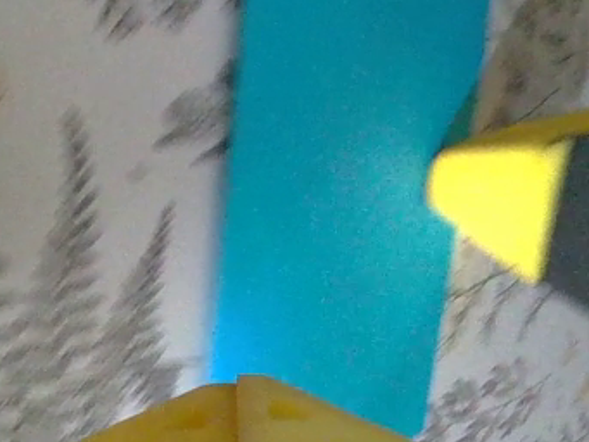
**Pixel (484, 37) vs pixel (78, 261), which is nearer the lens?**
pixel (78, 261)

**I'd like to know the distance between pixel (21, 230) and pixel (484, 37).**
144 mm

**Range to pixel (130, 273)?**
126 mm

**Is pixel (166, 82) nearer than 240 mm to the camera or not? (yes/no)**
yes

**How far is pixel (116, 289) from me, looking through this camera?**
125 mm

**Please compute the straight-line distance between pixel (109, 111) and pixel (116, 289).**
34 mm

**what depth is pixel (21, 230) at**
108 mm

